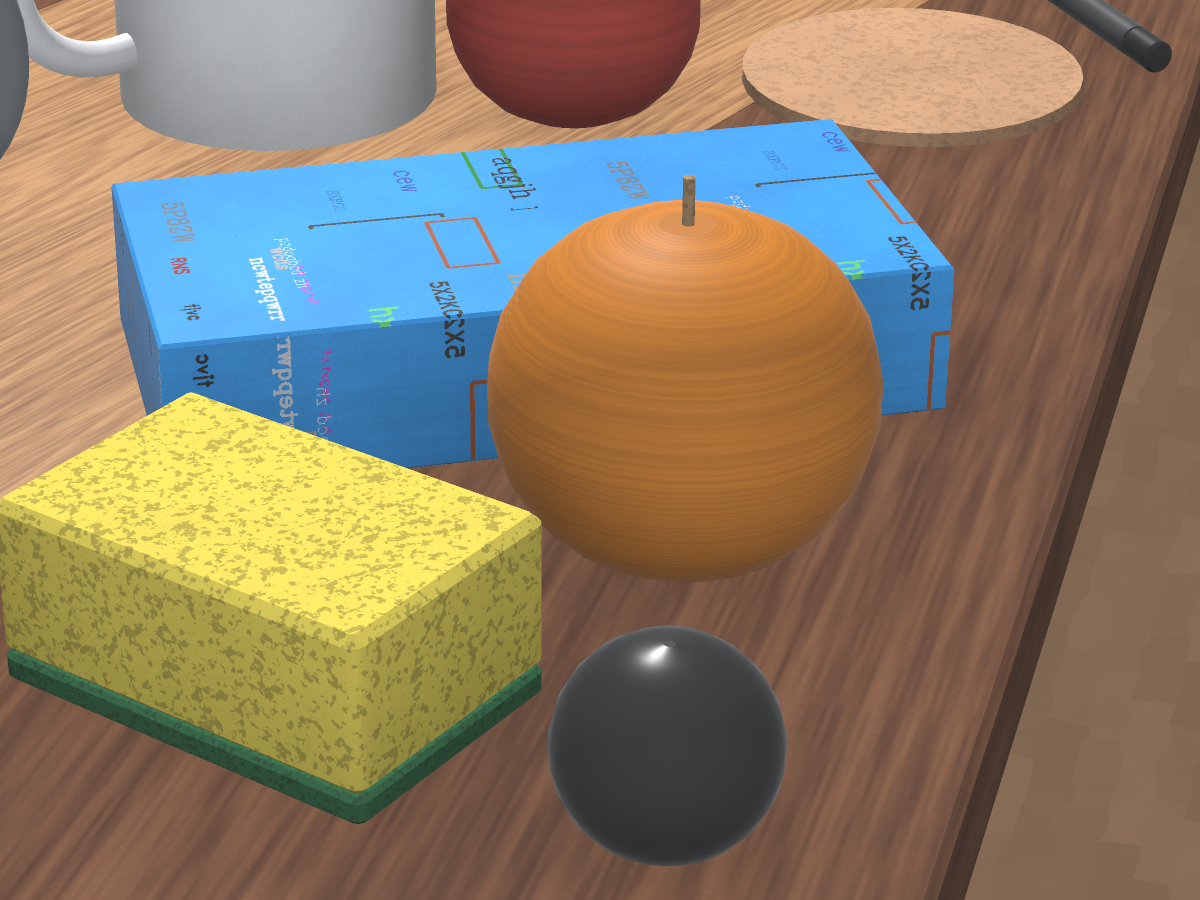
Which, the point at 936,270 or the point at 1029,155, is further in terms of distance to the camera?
the point at 1029,155

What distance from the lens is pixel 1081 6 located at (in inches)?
37.30

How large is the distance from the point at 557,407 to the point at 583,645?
0.050 m

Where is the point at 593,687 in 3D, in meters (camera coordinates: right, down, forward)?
(-0.001, 0.042, 0.561)

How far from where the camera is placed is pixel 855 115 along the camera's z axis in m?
0.880

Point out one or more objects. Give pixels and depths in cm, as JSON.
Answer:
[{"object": "coaster", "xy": [913, 76], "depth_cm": 90.6}]

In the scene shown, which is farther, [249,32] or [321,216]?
[249,32]

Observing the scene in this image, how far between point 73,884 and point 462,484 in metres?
0.162

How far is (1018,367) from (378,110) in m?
0.210

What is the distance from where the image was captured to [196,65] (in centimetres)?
85.7

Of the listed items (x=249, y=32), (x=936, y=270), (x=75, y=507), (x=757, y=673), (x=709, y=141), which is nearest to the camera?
(x=757, y=673)

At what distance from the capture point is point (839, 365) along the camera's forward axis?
63.4 centimetres

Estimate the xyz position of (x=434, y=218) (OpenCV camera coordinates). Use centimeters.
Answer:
(-3.8, -5.3, 73.8)

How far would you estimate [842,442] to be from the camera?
637mm

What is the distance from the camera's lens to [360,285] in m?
0.706

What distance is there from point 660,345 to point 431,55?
0.947ft

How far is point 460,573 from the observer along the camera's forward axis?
0.592 m

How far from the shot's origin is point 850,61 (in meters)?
0.915
